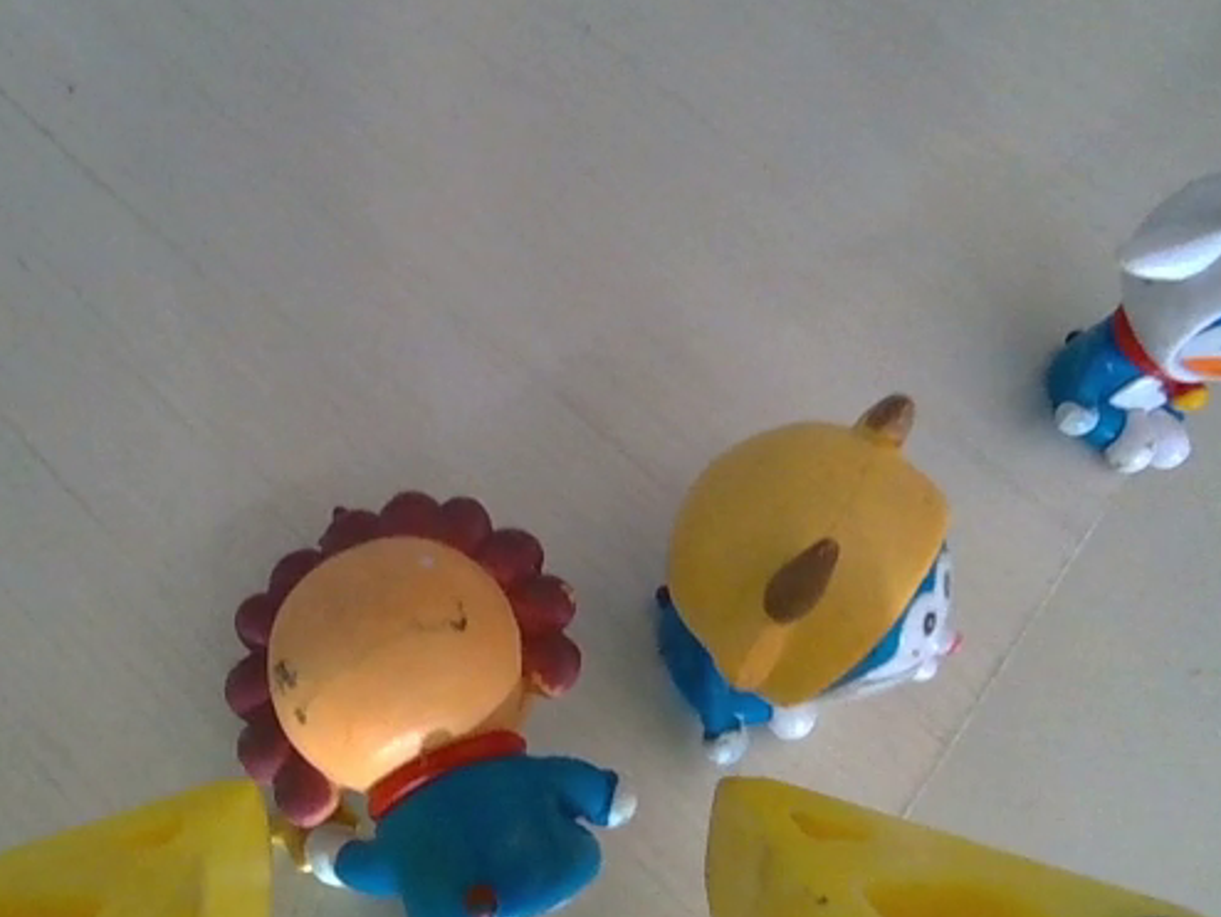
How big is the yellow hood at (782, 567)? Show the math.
Physical span ≈ 2.8 cm
Endpoints: (674, 605), (947, 510)
Span in pixels = sqrt((947 - 674)^2 + (605 - 510)^2) = 289 px
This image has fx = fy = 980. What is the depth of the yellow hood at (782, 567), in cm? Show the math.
Distance from the camera = focal length * physical span / span in pixels = 980 * 2.8 / 289 = 9.5 cm
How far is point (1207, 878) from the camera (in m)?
0.188
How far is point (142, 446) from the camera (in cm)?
12.8
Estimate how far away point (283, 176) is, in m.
0.153
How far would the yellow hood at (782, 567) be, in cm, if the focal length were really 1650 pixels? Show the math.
Distance from the camera = focal length * physical span / span in pixels = 1650 * 2.8 / 289 = 16.0 cm
